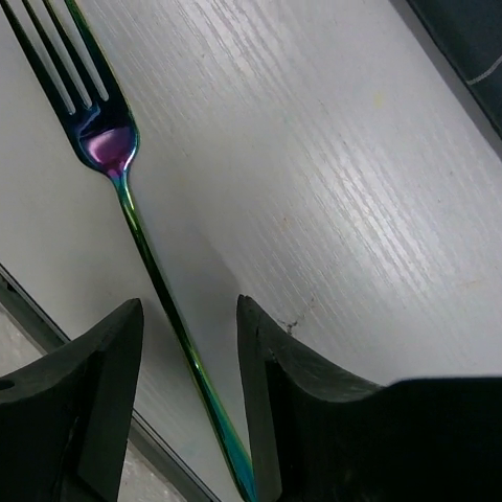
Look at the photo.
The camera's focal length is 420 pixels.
> I need the distance between the fingertips and the fork at pixel [110, 146].
64mm
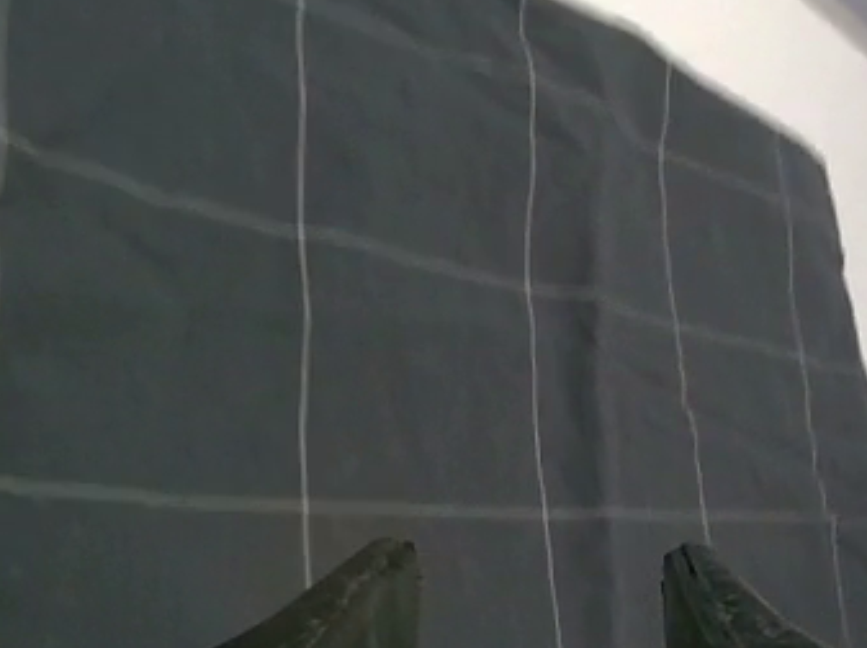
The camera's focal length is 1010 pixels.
> I need the distance between the fingertips and the cloth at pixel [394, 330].
206mm
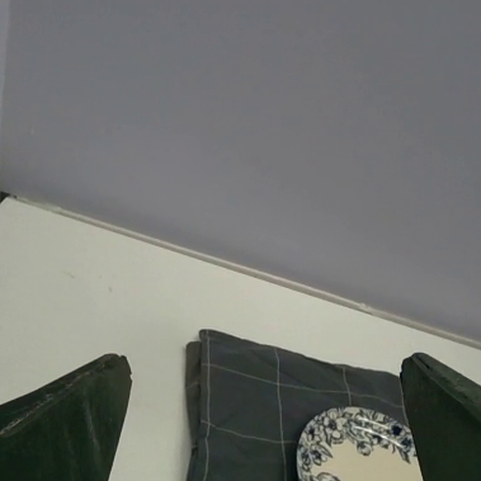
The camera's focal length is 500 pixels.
> I need the distance between the fingertips and the cloth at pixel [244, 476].
395mm
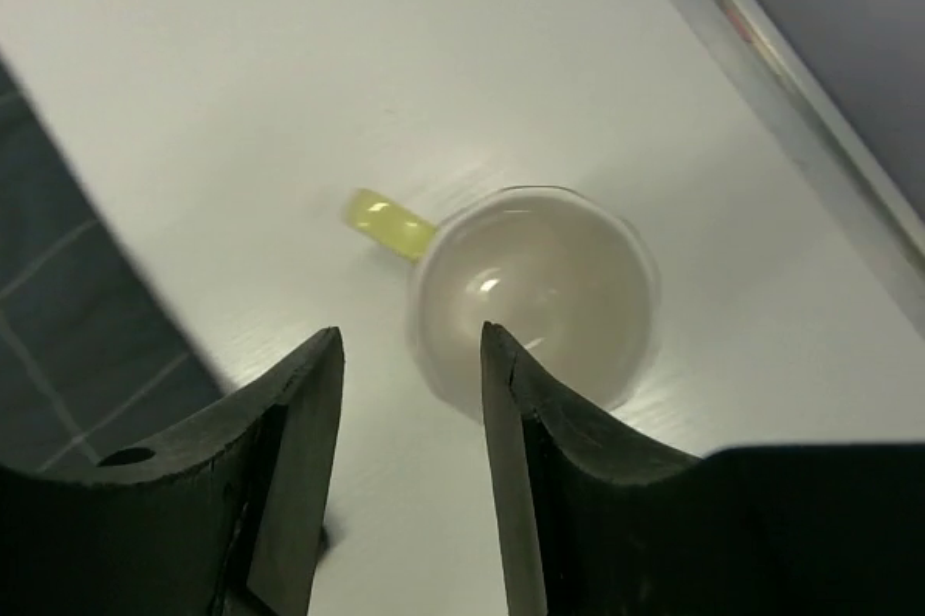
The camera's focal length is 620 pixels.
> I need the distance between the fingertips and the cup at pixel [535, 296].
168mm
